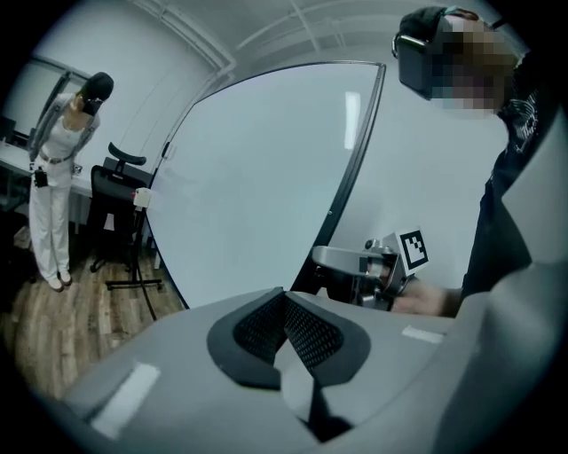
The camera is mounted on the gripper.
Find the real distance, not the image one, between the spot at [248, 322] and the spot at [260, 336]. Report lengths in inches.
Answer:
approximately 0.7 inches
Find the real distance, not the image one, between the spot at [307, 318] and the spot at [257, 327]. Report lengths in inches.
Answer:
approximately 1.0 inches
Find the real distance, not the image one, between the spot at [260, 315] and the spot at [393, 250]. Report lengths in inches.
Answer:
approximately 8.0 inches
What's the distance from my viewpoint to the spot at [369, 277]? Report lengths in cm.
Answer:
approximately 17.2 centimetres
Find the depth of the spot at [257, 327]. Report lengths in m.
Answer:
approximately 0.059 metres
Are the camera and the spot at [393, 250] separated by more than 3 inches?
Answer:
yes
